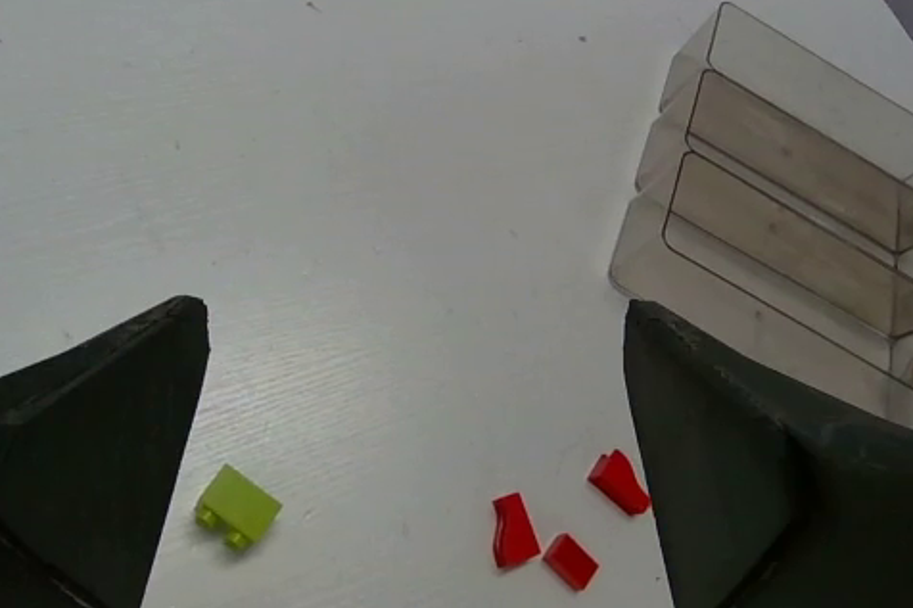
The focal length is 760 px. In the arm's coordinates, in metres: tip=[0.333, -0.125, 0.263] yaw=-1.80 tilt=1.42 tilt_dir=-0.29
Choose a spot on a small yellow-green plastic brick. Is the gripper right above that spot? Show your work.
Small yellow-green plastic brick: pixel (233, 501)
Spot straight below the gripper: (256, 507)
Offset right in the picture ≈ -0.011 m
Offset up in the picture ≈ 0.002 m
Picture right, in the arm's axes = (cos(yaw), sin(yaw)) = (cos(-1.80), sin(-1.80)) = (-0.227, -0.974)
Picture up, in the arm's axes = (-sin(yaw), cos(yaw)) = (0.974, -0.227)
Move = offset right * picture right + offset up * picture up = -0.011 * (-0.227, -0.974) + 0.002 * (0.974, -0.227) = (0.004, 0.010) m
New position = tip + move = (0.333, -0.125) + (0.004, 0.010) = (0.337, -0.115) m
Length of the move = sqrt(0.004^2 + 0.010^2) = 0.011 m
Lined up (within 0.02 m)? 0.011 < 0.02, so yes
